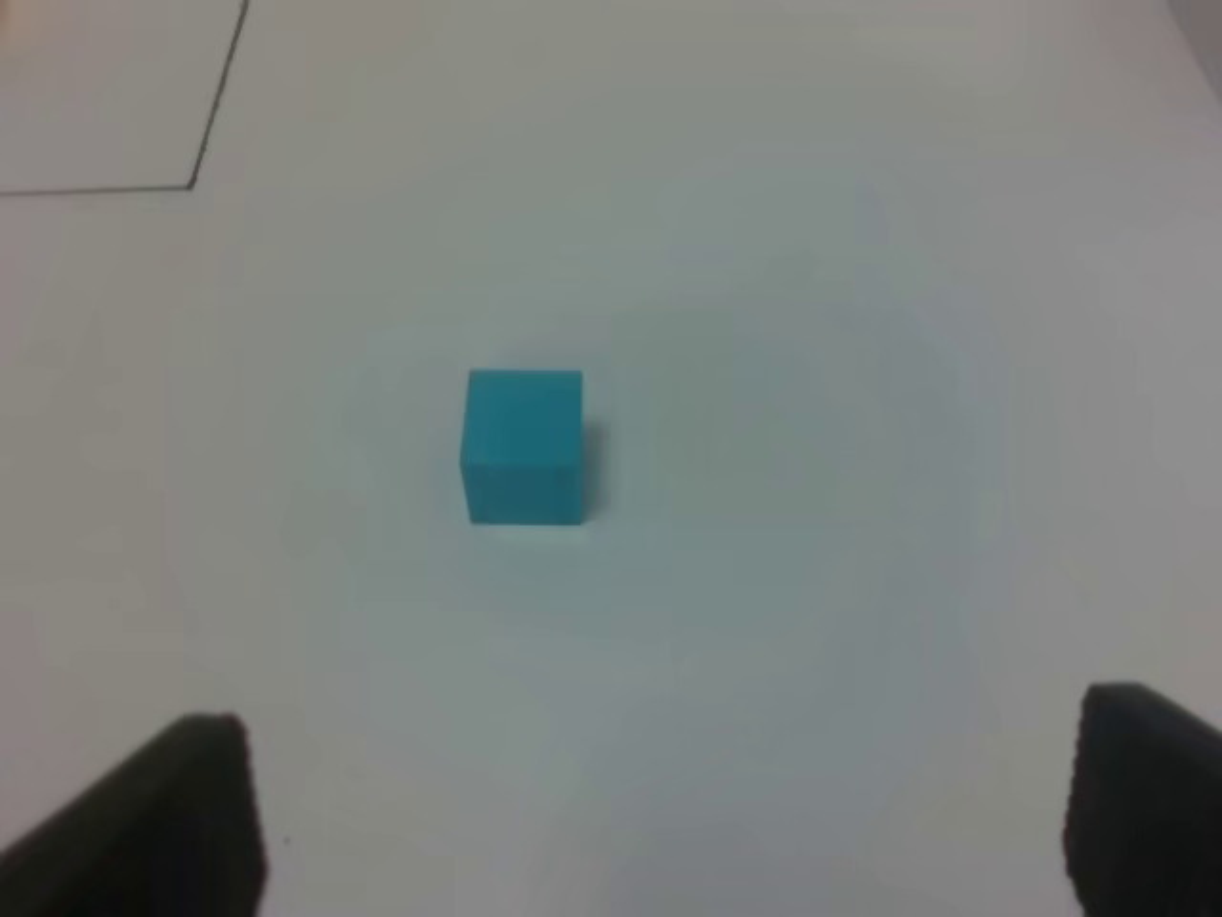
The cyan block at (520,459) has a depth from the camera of 14.0 in.
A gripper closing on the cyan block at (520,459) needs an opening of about 1.5 in.
